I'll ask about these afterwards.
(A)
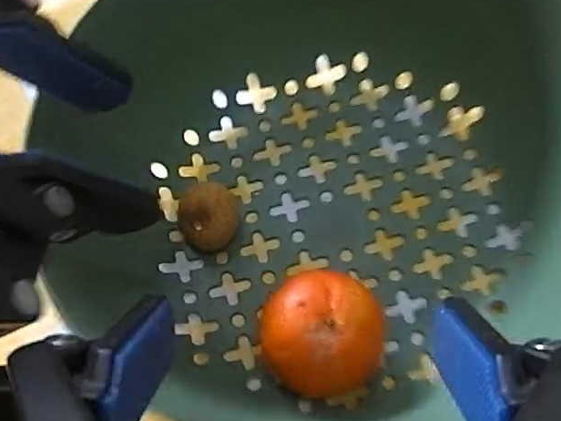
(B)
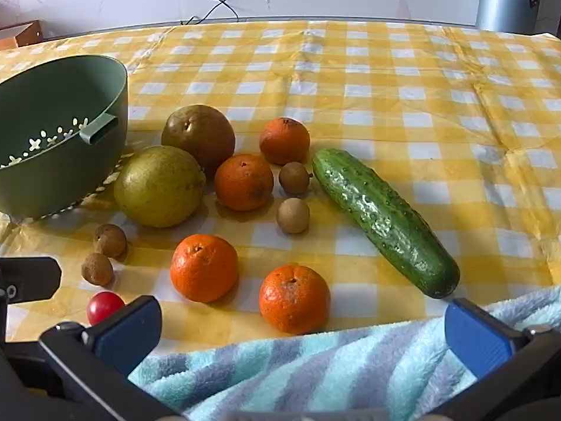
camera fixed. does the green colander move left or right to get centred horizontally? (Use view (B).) Right.
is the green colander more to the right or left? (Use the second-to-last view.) Right.
